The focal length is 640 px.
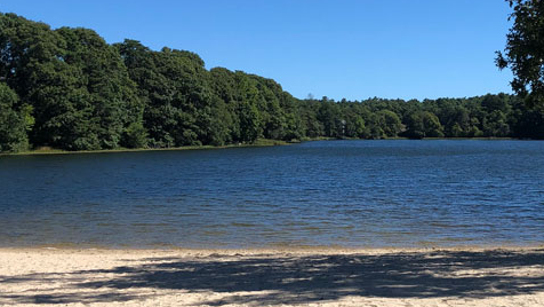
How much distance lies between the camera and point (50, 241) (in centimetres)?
1992

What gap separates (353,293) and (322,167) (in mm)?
48567

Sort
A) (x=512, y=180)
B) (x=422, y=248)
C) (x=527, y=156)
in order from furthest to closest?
(x=527, y=156)
(x=512, y=180)
(x=422, y=248)

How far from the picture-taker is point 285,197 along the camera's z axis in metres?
31.6

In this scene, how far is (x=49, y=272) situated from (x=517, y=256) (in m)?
9.09

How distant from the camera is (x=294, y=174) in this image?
48.9 meters

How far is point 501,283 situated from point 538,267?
6.35 feet

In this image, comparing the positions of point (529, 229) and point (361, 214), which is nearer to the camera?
point (529, 229)

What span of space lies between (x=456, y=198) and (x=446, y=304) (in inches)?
890

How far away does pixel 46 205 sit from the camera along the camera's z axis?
29.2 meters

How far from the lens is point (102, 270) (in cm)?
1277

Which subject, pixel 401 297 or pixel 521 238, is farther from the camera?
pixel 521 238

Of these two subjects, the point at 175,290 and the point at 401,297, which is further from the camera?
the point at 175,290

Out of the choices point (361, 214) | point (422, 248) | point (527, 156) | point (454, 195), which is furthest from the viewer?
point (527, 156)

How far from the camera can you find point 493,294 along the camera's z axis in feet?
27.2

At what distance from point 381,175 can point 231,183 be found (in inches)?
472

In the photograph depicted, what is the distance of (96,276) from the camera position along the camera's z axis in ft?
39.4

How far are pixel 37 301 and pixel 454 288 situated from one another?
5879mm

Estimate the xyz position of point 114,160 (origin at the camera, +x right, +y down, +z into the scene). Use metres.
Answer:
(-15.77, 0.78, 70.38)

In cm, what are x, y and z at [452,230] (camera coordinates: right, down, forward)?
(570, 246, 1969)

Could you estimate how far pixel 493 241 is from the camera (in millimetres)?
17414

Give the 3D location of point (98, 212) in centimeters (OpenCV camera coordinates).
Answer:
(-653, 229, 2653)

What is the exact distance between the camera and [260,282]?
10584 mm
